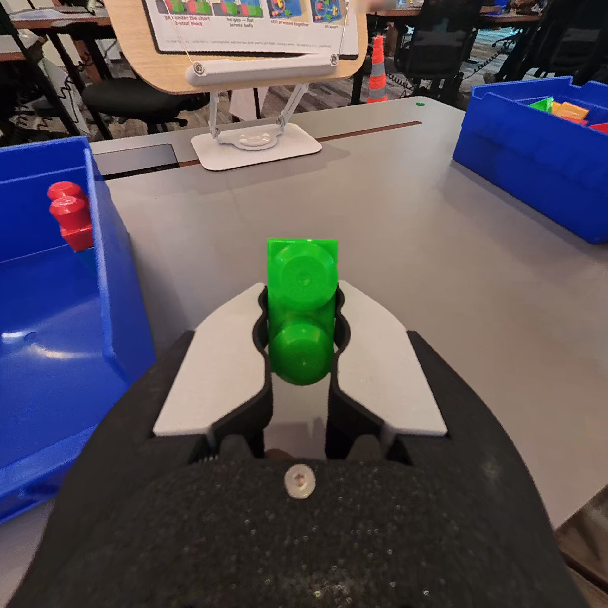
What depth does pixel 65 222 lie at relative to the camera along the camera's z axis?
22.4cm

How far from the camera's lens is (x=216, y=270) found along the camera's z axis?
0.29 m

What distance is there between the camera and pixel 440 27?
2.01m

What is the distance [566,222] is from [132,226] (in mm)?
569

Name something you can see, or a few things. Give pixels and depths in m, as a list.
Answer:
- bright green two-stud plastic block [301, 296]: 0.098 m
- wood-backed instruction board [250, 42]: 0.335 m

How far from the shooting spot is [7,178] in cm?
25.0

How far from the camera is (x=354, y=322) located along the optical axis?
97mm

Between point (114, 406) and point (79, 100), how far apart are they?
143.38 inches

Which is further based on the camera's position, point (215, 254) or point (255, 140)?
point (255, 140)

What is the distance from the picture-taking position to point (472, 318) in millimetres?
248

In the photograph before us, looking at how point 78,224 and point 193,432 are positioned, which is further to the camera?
point 78,224

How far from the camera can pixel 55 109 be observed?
1.72 meters

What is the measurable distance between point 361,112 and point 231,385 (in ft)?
2.49

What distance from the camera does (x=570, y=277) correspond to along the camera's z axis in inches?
11.16

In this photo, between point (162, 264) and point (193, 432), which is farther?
point (162, 264)

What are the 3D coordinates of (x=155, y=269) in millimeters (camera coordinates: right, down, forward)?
(-168, -39, 287)

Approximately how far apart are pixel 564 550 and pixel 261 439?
0.22m

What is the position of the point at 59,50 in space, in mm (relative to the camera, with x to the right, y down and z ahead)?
(-1545, -1601, 1611)
